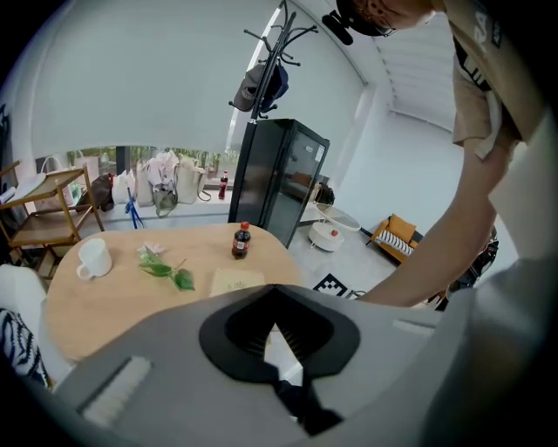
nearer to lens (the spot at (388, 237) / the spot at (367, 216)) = spot at (388, 237)
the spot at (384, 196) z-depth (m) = 2.13
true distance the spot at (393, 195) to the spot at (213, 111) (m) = 3.06
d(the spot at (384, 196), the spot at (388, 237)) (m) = 0.82
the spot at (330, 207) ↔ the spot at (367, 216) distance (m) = 1.27
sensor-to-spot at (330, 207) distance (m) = 1.85
